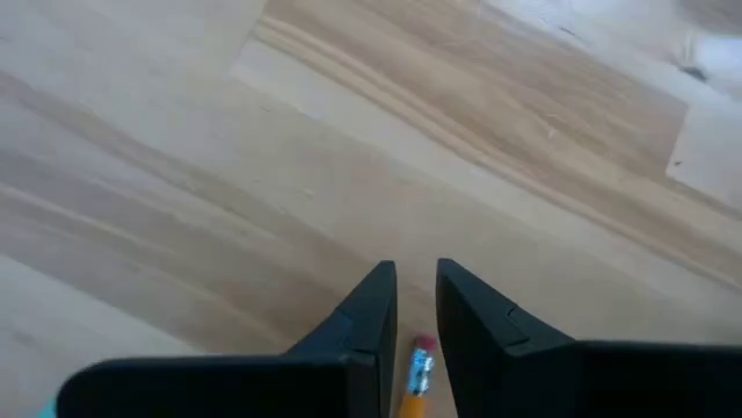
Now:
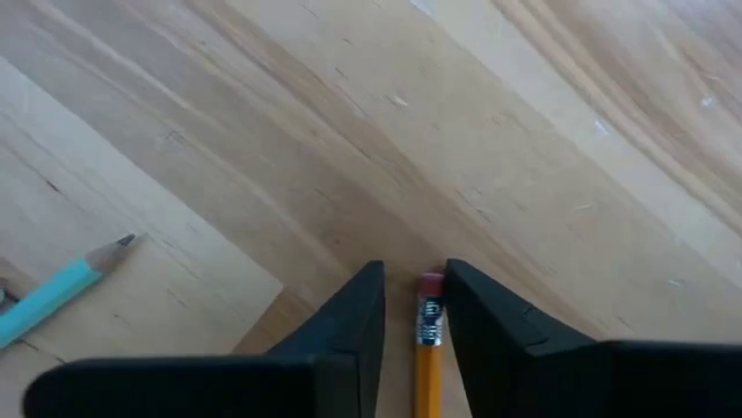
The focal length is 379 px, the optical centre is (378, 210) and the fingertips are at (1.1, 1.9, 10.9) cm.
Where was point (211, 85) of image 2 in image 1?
[149, 216]
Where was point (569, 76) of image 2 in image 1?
[439, 138]
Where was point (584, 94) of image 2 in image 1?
[455, 149]
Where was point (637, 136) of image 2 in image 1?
[506, 172]
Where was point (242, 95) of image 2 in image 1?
[176, 217]
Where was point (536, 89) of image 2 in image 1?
[418, 156]
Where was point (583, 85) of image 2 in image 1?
[451, 142]
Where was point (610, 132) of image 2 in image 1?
[485, 175]
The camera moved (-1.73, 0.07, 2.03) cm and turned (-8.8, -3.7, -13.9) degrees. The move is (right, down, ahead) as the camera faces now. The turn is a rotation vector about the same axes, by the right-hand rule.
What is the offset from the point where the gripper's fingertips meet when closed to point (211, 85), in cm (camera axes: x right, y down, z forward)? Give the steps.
Same point in image 1: (149, 216)
Lens distortion: small, but the point shifts too little to triangulate reliably
Depth ≈ 10.7 cm
Right of the camera = (x - centre x) * depth / focal length = (211 - 378) * 10.7 / 379 = -4.7 cm
Down from the camera = (y - centre y) * depth / focal length = (85 - 210) * 10.7 / 379 = -3.5 cm
Offset = (right, down, depth) - fingertips = (-4.7, -3.5, 10.7) - (1.1, 1.9, 10.9) = (-5.8, -5.4, -0.2) cm
Between the fingers? no
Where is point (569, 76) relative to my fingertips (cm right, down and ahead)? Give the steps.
Same point in image 1: (439, 138)
Lens distortion: small
With the camera's turn undone = (439, 138) rotated by (8.8, 3.7, 13.9) degrees = (491, 96)
Shift in x = 491 - 569 = -78 px
Pixels from centre = 491 - 378 = 113 px
Depth = (focal length * move right - pixels from centre * move ahead) / shift = (379 * (-1.73) - 113 * 2.03) / (-78) = (-655.67 - 229.39) / (-78) = -885.06 / (-78) = 11.3 cm
Right of the camera = (x - centre x) * depth / focal length = (569 - 378) * 11.3 / 379 = 5.7 cm
Down from the camera = (y - centre y) * depth / focal length = (76 - 210) * 11.3 / 379 = -4.0 cm
Offset = (right, down, depth) - fingertips = (5.7, -4.0, 11.3) - (1.1, 1.9, 10.9) = (4.6, -5.9, 0.4) cm
Between the fingers? no
